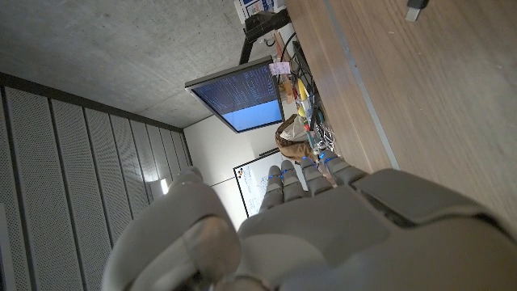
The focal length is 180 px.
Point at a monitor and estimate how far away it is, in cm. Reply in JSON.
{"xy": [237, 92], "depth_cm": 84.5}
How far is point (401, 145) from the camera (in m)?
0.242
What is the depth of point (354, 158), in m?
0.449
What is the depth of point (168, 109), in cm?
204.3
